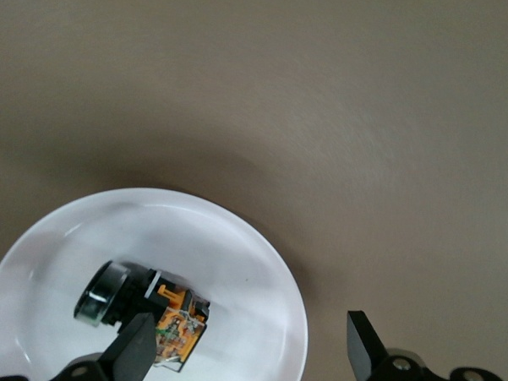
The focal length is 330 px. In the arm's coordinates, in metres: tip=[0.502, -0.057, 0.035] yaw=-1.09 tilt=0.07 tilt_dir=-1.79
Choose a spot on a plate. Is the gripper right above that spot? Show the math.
Plate: at (245, 274)
Going straight down, the gripper lands at: (250, 283)
Offset right in the picture ≈ -0.002 m
Offset up in the picture ≈ 0.007 m
Picture right, in the arm's axes = (cos(yaw), sin(yaw)) = (cos(-1.09), sin(-1.09)) = (0.462, -0.887)
Picture up, in the arm's axes = (-sin(yaw), cos(yaw)) = (0.887, 0.462)
Move = offset right × picture right + offset up × picture up = -0.002 × (0.462, -0.887) + 0.007 × (0.887, 0.462) = (0.005, 0.005) m
New position = tip + move = (0.502, -0.057) + (0.005, 0.005) = (0.507, -0.052) m
Distance to move = √(0.005² + 0.005²) = 0.007 m
Lined up (within 0.02 m)? 0.007 < 0.02, so yes
